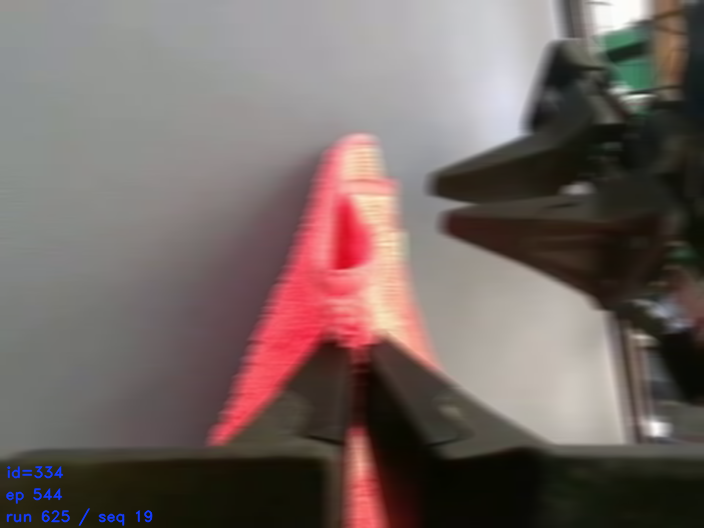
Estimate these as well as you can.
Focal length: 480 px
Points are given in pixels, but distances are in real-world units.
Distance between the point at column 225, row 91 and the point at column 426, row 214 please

0.131 m

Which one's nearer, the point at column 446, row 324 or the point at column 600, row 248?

The point at column 600, row 248

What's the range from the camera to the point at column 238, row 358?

0.155 m

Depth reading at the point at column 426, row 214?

0.255 m

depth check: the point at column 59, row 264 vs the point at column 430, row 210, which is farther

The point at column 430, row 210

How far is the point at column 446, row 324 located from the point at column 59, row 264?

0.200 m

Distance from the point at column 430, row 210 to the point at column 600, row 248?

0.088 m

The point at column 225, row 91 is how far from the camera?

0.158 m

